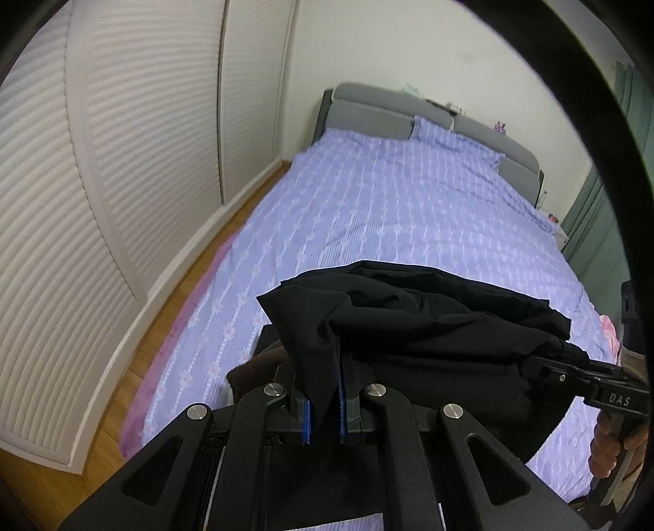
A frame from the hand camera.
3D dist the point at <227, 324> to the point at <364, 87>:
1706 mm.
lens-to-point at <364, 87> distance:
1337 mm.
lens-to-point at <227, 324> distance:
454 mm.
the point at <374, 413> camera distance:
69 mm.
